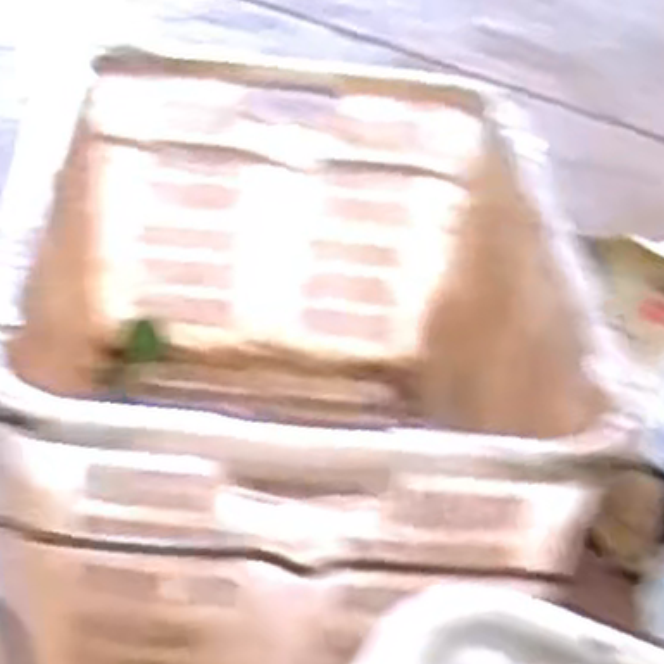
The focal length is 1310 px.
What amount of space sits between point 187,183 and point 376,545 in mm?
655

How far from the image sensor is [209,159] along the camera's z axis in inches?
56.36

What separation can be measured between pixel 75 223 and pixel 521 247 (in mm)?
476

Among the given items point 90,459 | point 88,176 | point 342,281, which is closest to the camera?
point 90,459

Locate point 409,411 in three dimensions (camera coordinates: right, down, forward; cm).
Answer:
(8.6, 8.8, 145.5)

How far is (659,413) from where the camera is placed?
1.467 metres

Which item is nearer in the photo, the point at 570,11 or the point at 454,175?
the point at 454,175

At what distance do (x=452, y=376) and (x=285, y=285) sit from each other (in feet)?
0.883

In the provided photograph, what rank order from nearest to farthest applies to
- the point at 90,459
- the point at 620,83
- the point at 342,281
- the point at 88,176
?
the point at 90,459
the point at 88,176
the point at 342,281
the point at 620,83

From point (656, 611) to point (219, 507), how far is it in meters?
0.401

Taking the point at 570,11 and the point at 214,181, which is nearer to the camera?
the point at 214,181

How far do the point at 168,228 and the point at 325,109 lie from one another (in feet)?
0.733

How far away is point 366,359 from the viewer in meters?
1.530

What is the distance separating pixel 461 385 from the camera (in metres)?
1.325

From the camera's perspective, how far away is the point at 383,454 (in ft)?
2.798

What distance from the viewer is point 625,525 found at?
59.44 inches

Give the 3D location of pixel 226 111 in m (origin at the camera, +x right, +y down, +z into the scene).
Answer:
(-0.113, -0.236, 1.401)

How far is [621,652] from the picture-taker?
2.287 feet

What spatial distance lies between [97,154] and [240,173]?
0.159 metres

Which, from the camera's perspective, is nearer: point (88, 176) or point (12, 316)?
point (12, 316)

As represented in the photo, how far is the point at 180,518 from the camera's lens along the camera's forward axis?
897mm

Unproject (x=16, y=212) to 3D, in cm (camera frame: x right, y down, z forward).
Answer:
(-25.6, -9.7, 106.0)

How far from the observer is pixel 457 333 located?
1355 mm
